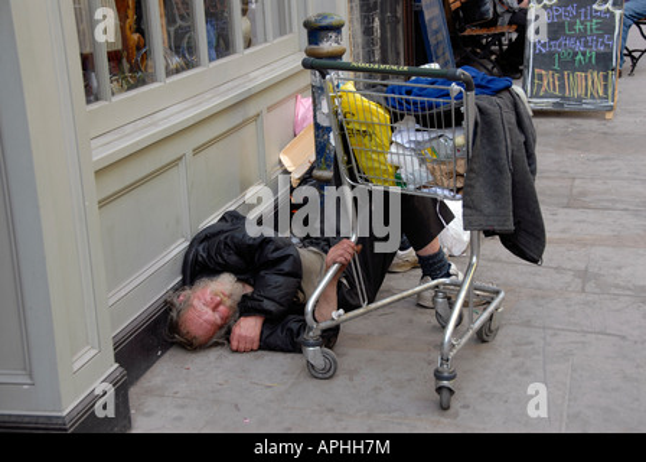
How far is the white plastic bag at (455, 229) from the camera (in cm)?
544.5
